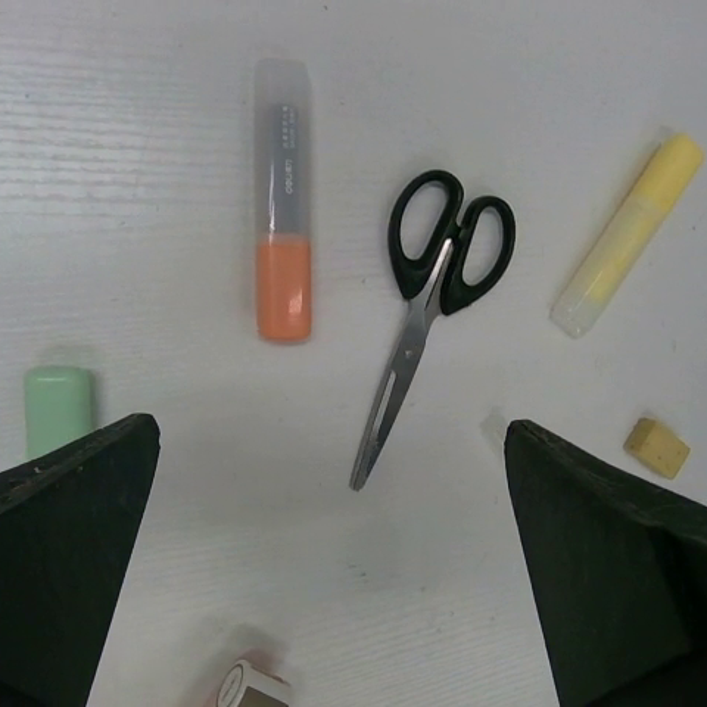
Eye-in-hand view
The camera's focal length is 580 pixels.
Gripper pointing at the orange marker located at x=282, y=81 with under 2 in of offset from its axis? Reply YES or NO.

YES.

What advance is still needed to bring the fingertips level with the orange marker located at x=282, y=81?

About 0.162 m.

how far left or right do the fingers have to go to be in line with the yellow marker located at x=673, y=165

0.172 m right.

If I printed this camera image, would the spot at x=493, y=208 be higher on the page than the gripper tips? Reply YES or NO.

YES.

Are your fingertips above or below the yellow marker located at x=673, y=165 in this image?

Below.

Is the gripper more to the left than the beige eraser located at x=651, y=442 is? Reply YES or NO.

YES.

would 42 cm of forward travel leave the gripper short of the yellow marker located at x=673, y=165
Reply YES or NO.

NO.

